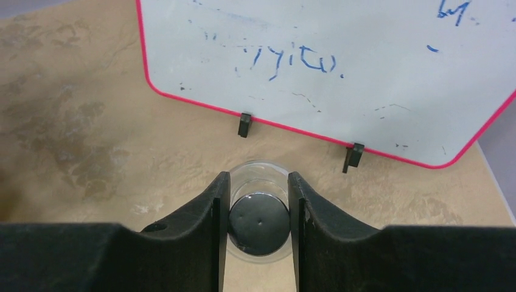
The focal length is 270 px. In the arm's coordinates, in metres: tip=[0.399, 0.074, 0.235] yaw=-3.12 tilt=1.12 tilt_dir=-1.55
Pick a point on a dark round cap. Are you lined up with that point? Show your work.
Dark round cap: pixel (258, 228)
Spot straight below the gripper: (260, 196)
Offset right in the picture ≈ -0.001 m
Offset up in the picture ≈ -0.027 m
Picture right, in the arm's axes = (cos(yaw), sin(yaw)) = (cos(-3.12), sin(-3.12)) = (-1.000, -0.022)
Picture up, in the arm's axes = (-sin(yaw), cos(yaw)) = (0.022, -1.000)
Move = offset right * picture right + offset up * picture up = -0.001 * (-1.000, -0.022) + (-0.027) * (0.022, -1.000) = (0.000, 0.027) m
New position = tip + move = (0.399, 0.074) + (0.000, 0.027) = (0.399, 0.101) m
Distance to move = sqrt(0.000^2 + 0.027^2) = 0.027 m
Lined up (within 0.02 m)? 0.027 >= 0.02, so no
